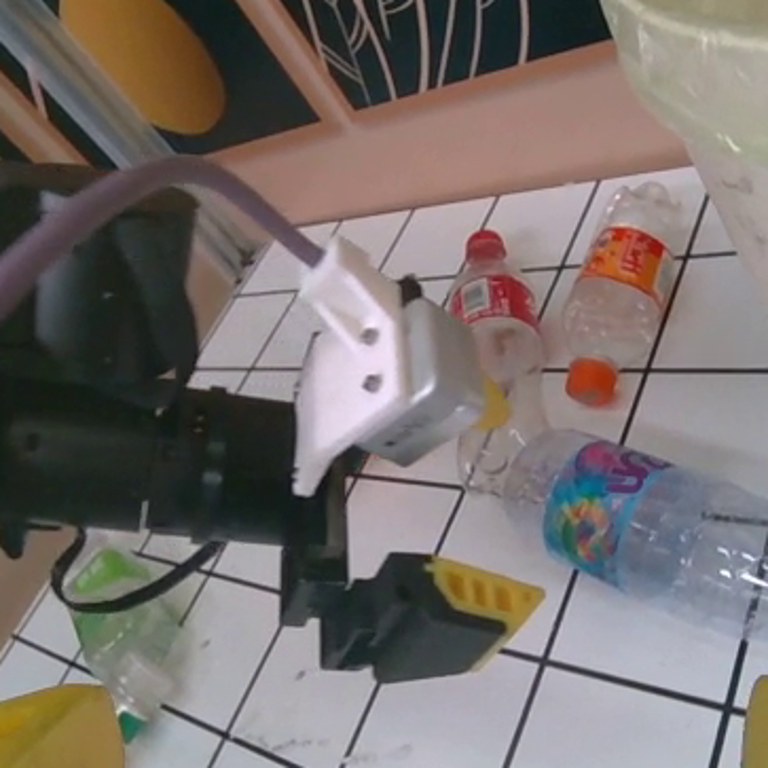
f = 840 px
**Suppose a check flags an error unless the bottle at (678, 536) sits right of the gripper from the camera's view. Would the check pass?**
yes

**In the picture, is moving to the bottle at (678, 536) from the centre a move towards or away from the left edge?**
away from

